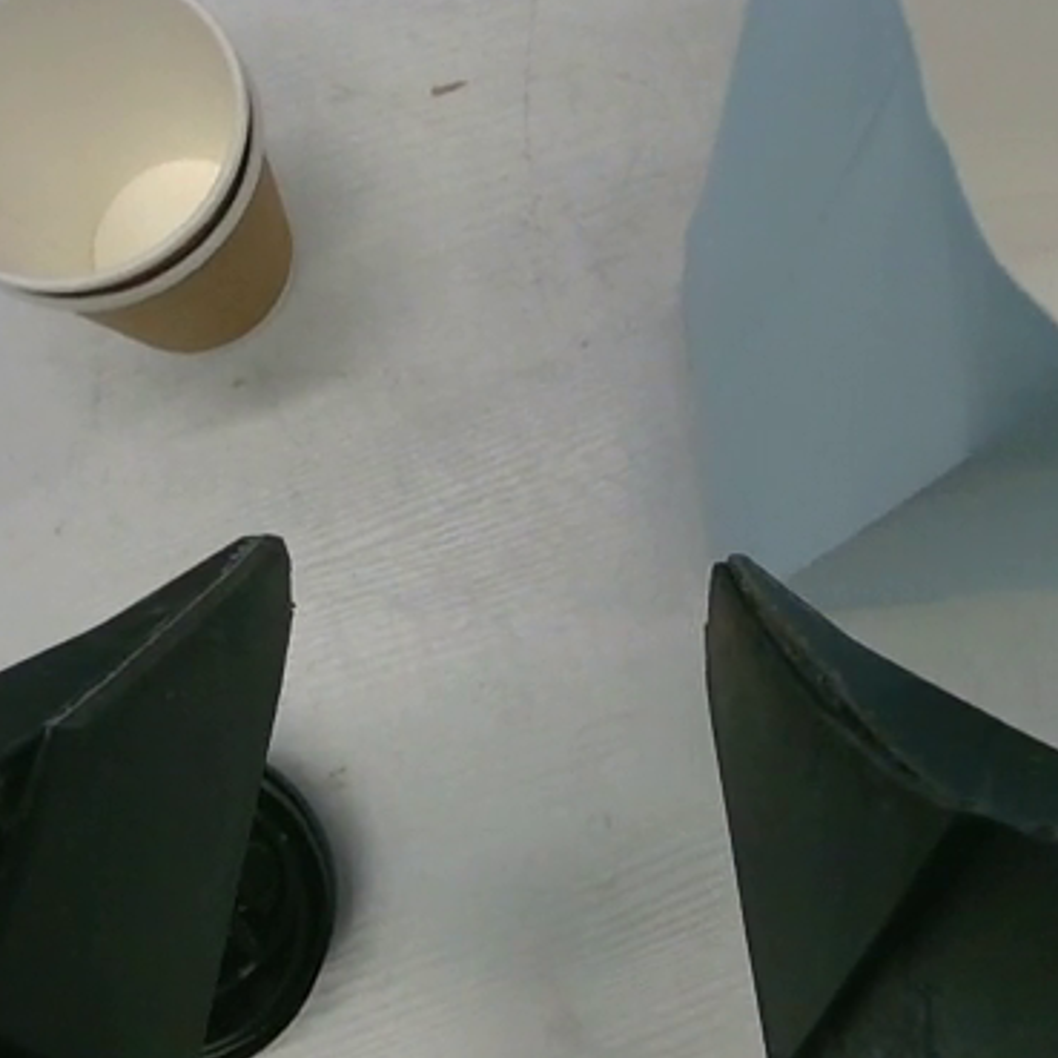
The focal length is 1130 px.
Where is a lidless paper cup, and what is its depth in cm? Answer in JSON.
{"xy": [93, 144], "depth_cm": 34.0}
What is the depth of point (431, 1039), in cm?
32.8
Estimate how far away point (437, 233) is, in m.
0.38
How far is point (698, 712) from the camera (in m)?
0.34
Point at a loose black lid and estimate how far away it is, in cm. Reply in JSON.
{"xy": [273, 918], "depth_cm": 30.8}
